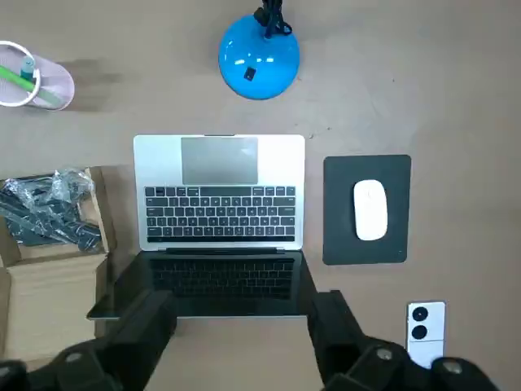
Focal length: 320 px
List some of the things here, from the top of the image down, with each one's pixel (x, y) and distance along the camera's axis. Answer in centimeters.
- blue desk lamp: [259, 57], 54.1 cm
- white mesh pen holder: [52, 87], 48.8 cm
- green pen: [47, 95], 48.9 cm
- silver laptop: [234, 191], 57.7 cm
- white computer mouse: [370, 208], 56.8 cm
- clear plastic bag: [36, 209], 53.7 cm
- black mouse pad: [342, 246], 60.3 cm
- cardboard box: [47, 292], 54.9 cm
- white smartphone: [426, 321], 62.9 cm

